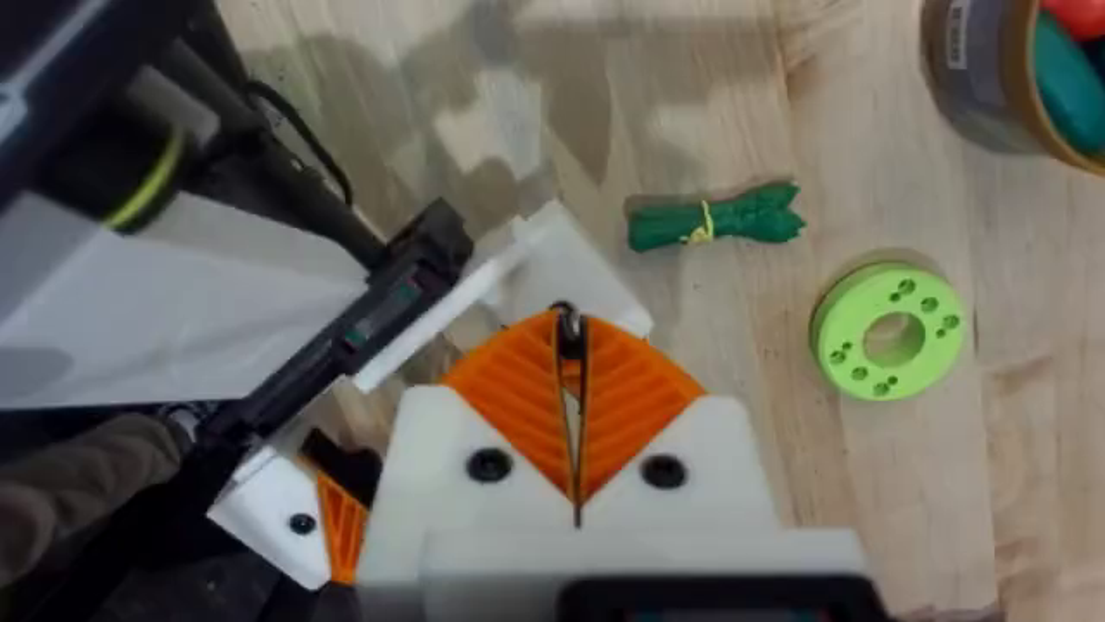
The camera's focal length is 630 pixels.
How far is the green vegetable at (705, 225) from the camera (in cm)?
35.3
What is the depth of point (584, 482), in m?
0.12
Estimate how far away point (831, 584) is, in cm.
9.3
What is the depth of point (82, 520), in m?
1.11
